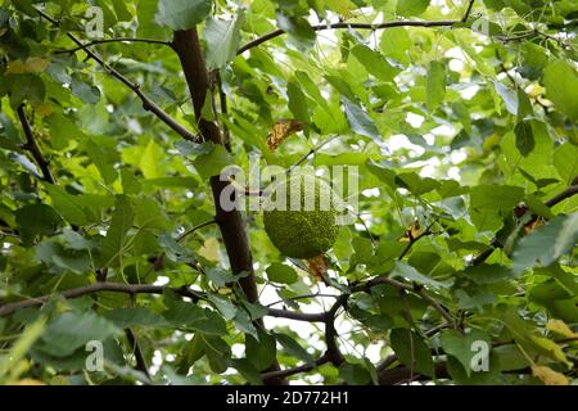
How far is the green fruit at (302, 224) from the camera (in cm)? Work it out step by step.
Endpoints: (288, 182), (288, 257)
Real span ~ 9.6 cm
Span in pixels = 257 - 182 = 75 px
Focal length ~ 1840 px
Distance = focal length * real span / span in pixels = 1840 * 9.6 / 75 = 235.5 cm
